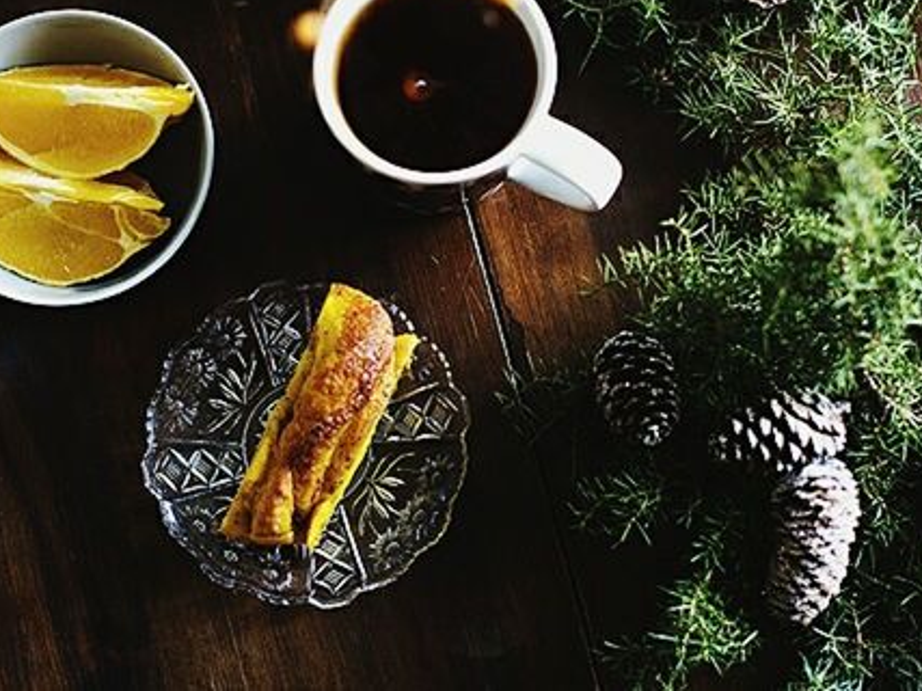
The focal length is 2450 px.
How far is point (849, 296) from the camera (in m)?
0.83
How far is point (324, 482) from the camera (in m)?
0.94
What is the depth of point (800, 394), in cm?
92.1
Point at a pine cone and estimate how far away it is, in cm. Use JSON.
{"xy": [812, 540], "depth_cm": 91.8}
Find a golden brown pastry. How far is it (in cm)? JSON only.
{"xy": [320, 424], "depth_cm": 93.4}
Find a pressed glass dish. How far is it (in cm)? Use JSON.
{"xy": [234, 426], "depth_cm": 97.7}
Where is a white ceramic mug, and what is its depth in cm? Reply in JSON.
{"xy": [540, 130], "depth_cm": 90.7}
